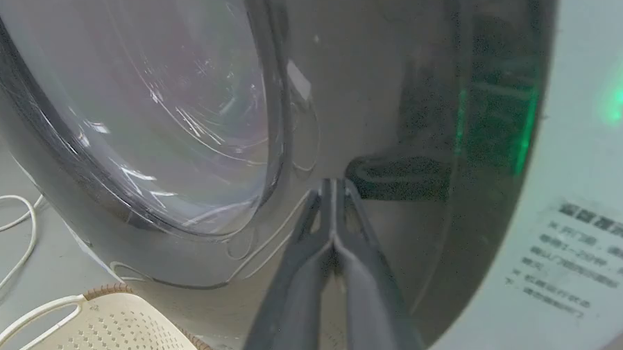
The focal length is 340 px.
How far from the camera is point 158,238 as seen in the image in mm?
287

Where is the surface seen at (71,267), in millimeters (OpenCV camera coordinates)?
(-449, 173, 644)

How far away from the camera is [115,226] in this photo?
0.998 feet

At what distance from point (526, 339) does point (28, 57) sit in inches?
16.48

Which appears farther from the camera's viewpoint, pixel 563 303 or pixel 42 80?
pixel 42 80

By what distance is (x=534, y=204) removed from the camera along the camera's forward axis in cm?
11.0

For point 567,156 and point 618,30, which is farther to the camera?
point 567,156

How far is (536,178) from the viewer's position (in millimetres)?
105

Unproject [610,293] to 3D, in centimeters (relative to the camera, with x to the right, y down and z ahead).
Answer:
(10.4, 4.1, 11.0)

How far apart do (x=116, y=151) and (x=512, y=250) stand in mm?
329

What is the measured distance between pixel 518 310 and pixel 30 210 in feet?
3.02

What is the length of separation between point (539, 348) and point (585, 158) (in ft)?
0.31

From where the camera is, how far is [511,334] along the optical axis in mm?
147

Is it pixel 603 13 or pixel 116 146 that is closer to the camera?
pixel 603 13

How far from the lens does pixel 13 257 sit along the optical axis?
0.66 meters

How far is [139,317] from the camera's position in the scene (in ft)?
1.56

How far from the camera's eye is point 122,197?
12.32 inches
